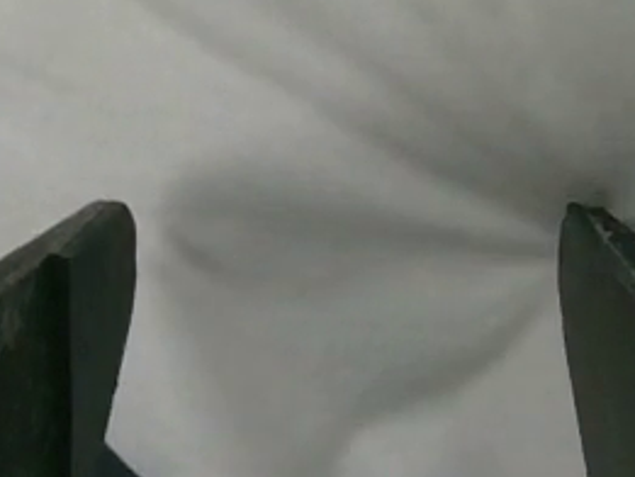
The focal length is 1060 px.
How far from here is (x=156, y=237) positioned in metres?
0.16

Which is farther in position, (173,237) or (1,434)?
(173,237)

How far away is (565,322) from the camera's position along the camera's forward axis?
0.458 ft

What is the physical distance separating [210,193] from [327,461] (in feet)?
0.15

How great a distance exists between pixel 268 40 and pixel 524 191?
3.8 centimetres

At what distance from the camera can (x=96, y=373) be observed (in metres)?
0.13

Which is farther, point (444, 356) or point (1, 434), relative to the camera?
point (444, 356)

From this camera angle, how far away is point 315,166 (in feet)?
0.47

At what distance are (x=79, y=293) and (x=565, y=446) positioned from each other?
6.9cm

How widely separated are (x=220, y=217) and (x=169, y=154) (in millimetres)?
12

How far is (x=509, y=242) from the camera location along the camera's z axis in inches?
5.46

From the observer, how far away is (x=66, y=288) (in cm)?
12.0

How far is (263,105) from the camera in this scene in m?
0.14

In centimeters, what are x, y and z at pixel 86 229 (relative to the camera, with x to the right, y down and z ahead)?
(-2.8, -0.1, 13.0)

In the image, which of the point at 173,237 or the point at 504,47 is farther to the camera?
the point at 173,237

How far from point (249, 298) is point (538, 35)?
0.06m

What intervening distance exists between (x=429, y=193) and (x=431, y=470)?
0.04 metres

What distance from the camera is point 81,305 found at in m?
0.12

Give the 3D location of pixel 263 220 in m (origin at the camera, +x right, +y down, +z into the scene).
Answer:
(-0.007, -0.003, 0.150)

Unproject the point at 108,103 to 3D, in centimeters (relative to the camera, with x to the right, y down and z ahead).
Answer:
(-3.0, -2.0, 15.5)

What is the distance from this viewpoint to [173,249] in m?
0.16
